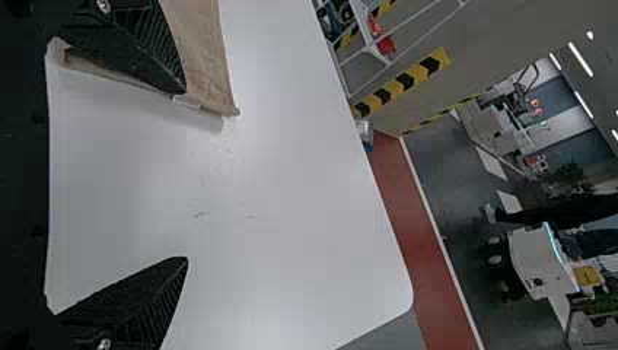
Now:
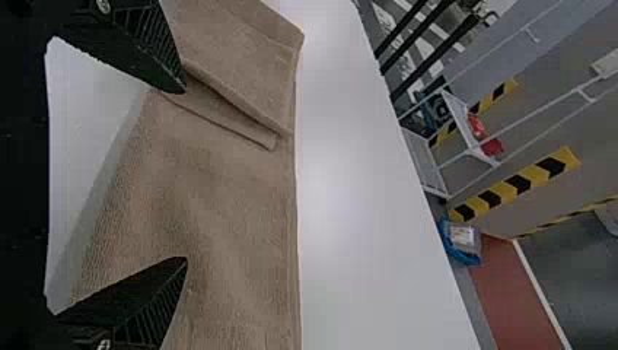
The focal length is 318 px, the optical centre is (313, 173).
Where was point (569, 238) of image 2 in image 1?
[442, 140]
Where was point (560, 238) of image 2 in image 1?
[436, 139]
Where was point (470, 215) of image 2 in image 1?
[366, 111]
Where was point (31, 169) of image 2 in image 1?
on the gripper
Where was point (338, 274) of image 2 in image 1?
[250, 32]
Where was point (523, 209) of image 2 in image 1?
[408, 105]
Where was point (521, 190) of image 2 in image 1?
[406, 87]
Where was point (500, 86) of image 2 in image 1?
out of view
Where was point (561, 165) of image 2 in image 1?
[437, 63]
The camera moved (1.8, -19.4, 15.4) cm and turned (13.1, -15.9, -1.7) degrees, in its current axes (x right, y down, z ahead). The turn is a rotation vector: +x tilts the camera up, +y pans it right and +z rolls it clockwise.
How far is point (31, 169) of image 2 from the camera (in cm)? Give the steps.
Match in image 1: it moves with the camera, so can't triangulate
Depth by eye ≈ 9.6 cm
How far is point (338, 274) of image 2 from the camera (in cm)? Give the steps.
Match in image 1: (250, 32)
Lens distortion: small
With the camera's turn undone = (250, 32) rotated by (-13.1, 15.9, 1.7) degrees = (344, 114)
Disparity in y = 114 − 274 = -160 px
Pixels from centre = 114 − 173 = -59 px
Depth = (focal length × move down − pixels from centre × move ahead) / disparity = (318 × (-19.4) − (-59) × 15.4) / (-160) = (-6169.2 − (-908.6)) / (-160) = -5260.6 / (-160) = 32.9 cm
